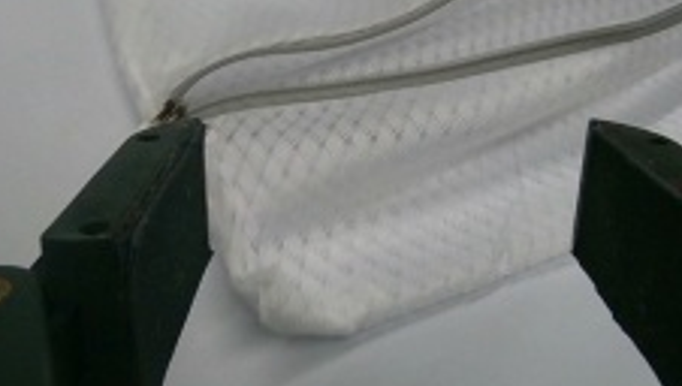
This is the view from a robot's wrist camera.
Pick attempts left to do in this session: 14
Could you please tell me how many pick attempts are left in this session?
14 pick attempts
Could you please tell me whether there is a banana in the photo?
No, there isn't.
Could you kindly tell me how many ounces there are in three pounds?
There are 48 ounces in three pounds.
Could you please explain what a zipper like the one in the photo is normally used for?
It is normally used to open and close something made of fabric, such as a bag or garment.
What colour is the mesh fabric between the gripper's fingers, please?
White
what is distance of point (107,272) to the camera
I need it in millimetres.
70 mm
